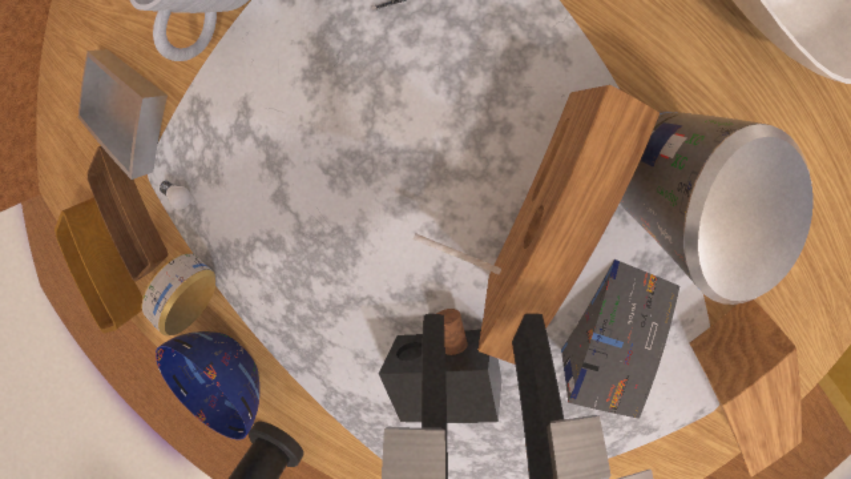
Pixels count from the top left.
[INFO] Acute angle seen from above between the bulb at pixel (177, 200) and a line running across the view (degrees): 25
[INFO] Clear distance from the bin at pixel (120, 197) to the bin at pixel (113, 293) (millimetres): 57
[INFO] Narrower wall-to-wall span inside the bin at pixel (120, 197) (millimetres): 72
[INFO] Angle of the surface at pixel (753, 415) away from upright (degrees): 90
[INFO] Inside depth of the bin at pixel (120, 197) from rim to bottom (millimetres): 26
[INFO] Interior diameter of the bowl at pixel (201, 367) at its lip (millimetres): 140
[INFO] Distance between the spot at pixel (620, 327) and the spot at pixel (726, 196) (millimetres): 145
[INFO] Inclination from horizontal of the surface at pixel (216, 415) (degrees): 79
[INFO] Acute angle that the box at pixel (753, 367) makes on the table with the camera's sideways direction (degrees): 43
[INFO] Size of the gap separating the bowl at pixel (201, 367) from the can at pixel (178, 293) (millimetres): 10
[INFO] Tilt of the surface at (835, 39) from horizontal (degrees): 51
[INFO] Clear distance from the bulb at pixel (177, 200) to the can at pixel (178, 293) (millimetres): 43
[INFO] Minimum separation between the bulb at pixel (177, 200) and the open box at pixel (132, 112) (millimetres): 37
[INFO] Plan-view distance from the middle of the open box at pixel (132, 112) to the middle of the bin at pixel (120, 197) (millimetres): 131
